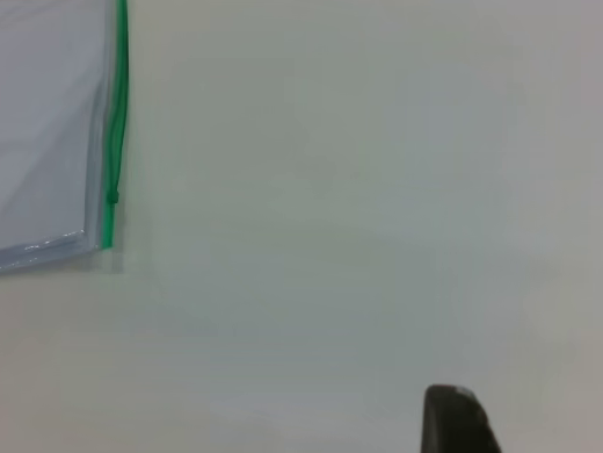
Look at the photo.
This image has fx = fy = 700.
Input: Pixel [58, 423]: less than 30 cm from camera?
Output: No
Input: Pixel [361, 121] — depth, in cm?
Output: I'd say 60.4 cm.
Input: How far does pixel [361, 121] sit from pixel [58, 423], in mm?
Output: It's about 336 mm.
